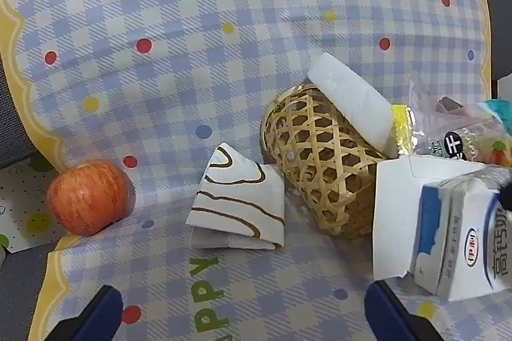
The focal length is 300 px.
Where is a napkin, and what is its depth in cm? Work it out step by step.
Position in the image: (239, 200)
Edge pixels: (196, 195), (284, 197)
Size in the image = √((284 - 196)² + (197 - 195)²) = 88 px
True size ≈ 7.3 cm
Distance from the camera = focal length × true size / size in the image = 300 × 7.3 / 88 = 24.9 cm
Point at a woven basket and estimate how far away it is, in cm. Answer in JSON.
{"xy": [316, 147], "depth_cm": 21.5}
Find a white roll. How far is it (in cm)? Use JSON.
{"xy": [351, 94], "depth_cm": 20.6}
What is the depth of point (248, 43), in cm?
23.8
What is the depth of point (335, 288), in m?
0.180
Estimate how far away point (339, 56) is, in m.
0.273
